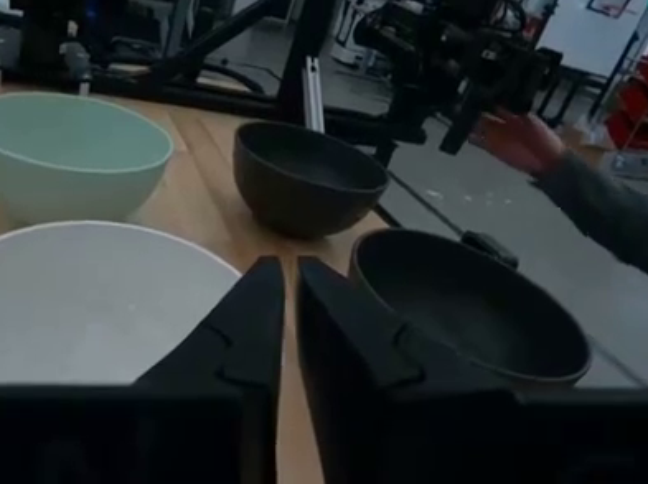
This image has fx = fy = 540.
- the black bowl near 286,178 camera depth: 44.7cm
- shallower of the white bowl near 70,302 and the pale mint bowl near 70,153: the white bowl
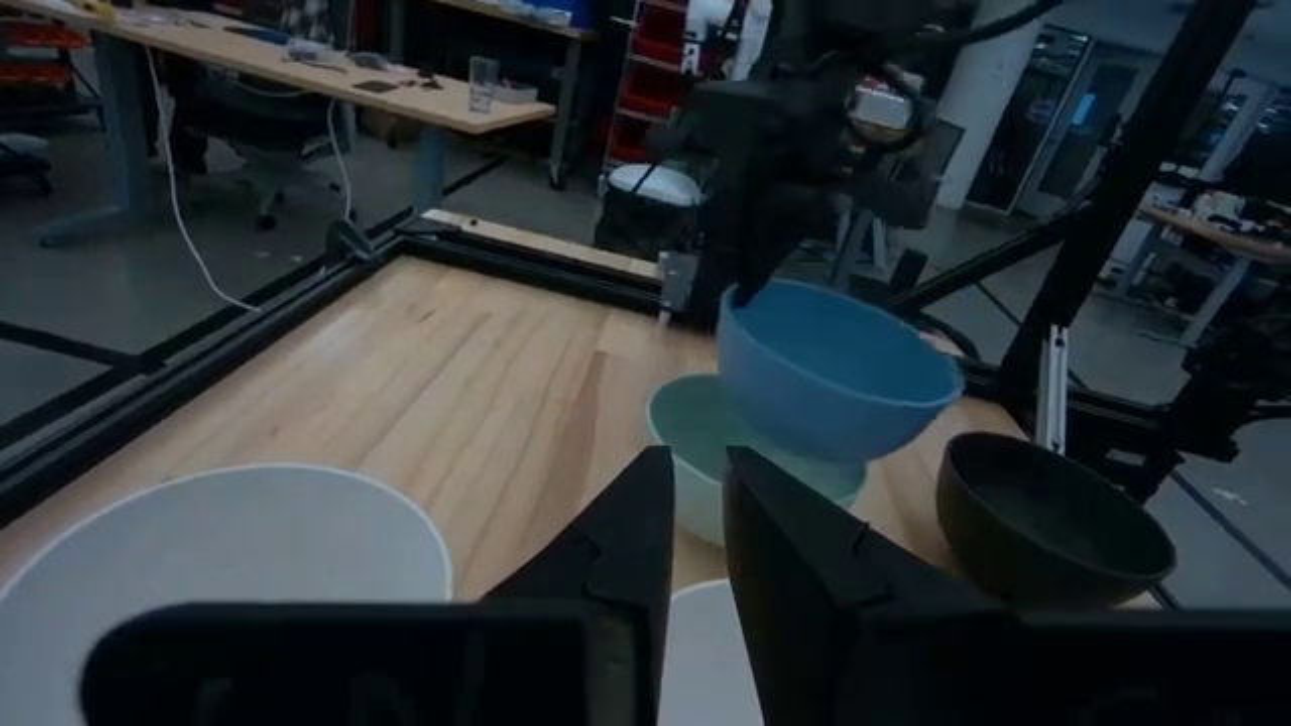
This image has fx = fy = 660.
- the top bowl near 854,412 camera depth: 34.2cm
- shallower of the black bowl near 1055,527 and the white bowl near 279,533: the white bowl
